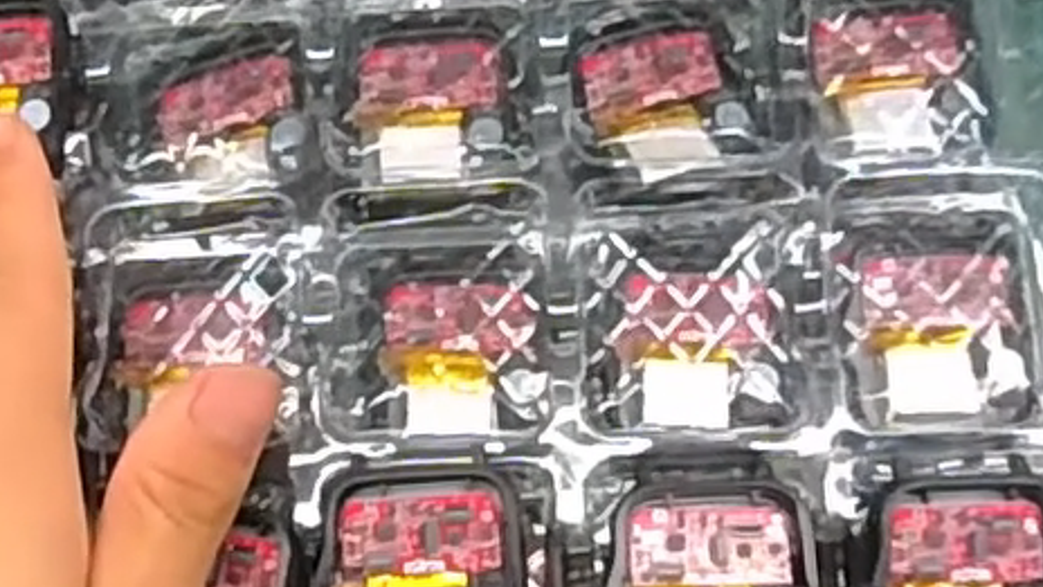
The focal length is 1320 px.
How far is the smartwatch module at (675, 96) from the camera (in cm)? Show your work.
Edges: (569, 89), (752, 90)
Real size ≈ 3.9 cm
Size in pixels = √((752 − 569)² + (90 − 89)²) = 183 px
Depth = focal length × real size / size in pixels = 1320 × 3.9 / 183 = 28.1 cm
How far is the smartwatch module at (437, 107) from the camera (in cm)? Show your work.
Edges: (350, 107), (502, 107)
Real size ≈ 3.2 cm
Size in pixels = 502 − 350 = 152 px
Depth = focal length × real size / size in pixels = 1320 × 3.2 / 152 = 27.8 cm
